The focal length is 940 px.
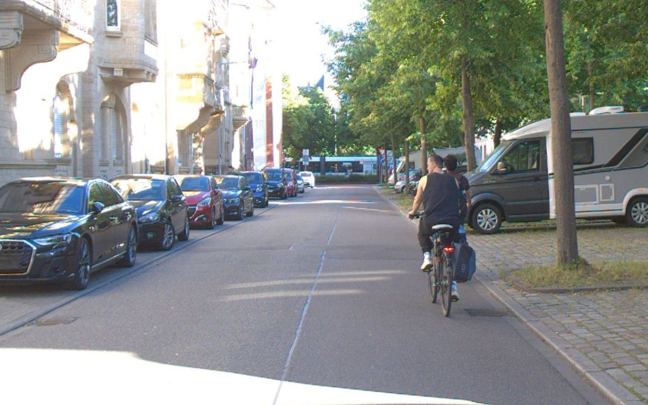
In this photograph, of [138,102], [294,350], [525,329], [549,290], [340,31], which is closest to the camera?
[294,350]

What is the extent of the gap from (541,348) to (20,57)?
49.4 feet

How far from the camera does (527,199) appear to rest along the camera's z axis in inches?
862

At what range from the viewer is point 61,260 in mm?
12598

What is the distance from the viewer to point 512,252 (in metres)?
17.1

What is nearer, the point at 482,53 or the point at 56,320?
the point at 56,320

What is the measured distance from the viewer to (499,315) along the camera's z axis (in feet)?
34.0

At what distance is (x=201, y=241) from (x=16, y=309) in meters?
10.5

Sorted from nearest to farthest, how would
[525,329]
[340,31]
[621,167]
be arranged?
[525,329] < [621,167] < [340,31]

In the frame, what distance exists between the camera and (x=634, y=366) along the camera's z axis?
7.45m

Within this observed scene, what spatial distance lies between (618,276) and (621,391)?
5813 millimetres

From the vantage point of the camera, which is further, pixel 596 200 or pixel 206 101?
pixel 206 101

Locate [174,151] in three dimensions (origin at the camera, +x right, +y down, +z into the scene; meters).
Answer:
(-6.08, -2.01, 38.88)

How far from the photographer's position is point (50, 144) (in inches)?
913

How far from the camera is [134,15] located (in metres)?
27.9

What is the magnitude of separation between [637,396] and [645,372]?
30.5 inches

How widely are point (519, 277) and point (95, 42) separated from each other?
17.6m

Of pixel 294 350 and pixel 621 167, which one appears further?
pixel 621 167

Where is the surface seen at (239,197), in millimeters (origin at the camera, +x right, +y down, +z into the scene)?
(-2830, -154, 31774)

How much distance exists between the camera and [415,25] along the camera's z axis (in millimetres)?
25244

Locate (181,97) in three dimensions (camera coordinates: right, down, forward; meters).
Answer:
(-5.89, -4.16, 39.22)

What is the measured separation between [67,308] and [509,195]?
41.5 feet

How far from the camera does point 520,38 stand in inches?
1007
